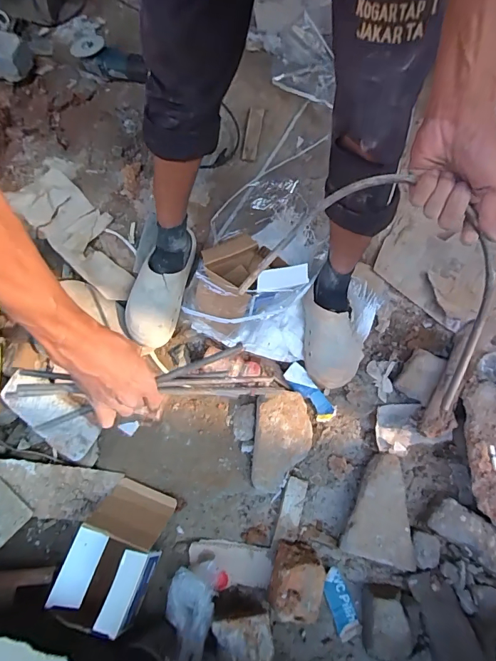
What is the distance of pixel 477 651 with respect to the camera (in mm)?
706

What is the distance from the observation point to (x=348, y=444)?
0.871m

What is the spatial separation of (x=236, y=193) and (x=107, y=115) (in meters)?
0.415

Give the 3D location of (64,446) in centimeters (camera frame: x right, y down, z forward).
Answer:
(-34.5, 21.9, 78.3)

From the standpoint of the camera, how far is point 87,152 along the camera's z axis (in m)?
1.046

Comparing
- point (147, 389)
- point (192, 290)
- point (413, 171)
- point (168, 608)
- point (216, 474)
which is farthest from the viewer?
point (192, 290)

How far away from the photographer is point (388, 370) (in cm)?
91.5

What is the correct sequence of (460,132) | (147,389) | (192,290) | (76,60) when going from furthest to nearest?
(76,60) → (192,290) → (147,389) → (460,132)

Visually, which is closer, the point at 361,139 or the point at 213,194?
the point at 361,139

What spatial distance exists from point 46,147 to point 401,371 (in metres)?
1.016

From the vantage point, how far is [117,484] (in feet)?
2.649

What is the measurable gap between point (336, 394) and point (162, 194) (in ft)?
1.788

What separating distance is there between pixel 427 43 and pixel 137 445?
78.9 centimetres

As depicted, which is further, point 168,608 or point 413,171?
point 168,608

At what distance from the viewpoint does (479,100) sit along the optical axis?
372mm

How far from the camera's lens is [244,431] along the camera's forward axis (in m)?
0.849

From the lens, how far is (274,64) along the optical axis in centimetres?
106.6

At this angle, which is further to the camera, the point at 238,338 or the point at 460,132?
the point at 238,338

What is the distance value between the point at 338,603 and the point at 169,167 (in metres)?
0.851

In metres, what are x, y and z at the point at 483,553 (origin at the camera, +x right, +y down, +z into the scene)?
(0.427, 0.404, 0.756)

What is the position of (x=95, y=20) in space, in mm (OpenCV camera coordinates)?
(-446, -905, 1216)

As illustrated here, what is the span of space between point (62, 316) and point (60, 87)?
1.005 m

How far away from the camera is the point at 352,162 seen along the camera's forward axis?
1.991ft
